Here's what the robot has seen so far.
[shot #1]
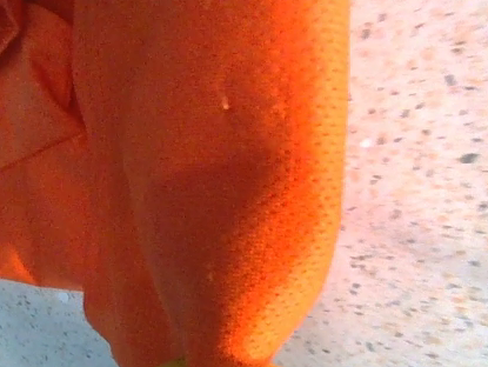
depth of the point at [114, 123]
roughly 17.9 centimeters
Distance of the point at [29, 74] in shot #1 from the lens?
roughly 20.6 centimeters
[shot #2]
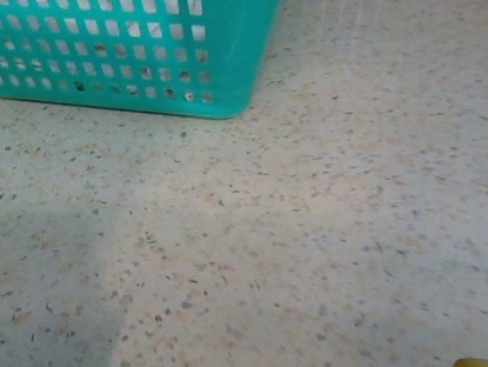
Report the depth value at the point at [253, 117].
roughly 27.0 centimeters
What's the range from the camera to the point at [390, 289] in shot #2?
roughly 18.6 centimeters
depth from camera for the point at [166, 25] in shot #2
roughly 21.3 centimeters
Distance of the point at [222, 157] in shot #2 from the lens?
roughly 24.5 centimeters
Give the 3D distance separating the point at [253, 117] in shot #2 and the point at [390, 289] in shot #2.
roughly 12.9 centimeters
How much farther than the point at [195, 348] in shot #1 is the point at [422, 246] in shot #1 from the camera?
roughly 10.6 centimeters
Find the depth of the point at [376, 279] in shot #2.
roughly 18.9 centimeters
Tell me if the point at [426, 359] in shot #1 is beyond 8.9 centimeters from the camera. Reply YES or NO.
YES
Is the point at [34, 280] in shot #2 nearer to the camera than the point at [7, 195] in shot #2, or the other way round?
the point at [34, 280] in shot #2
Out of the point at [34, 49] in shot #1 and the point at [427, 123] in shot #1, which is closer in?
the point at [427, 123] in shot #1
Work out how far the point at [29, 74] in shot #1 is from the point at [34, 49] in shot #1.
roughly 1.1 centimeters
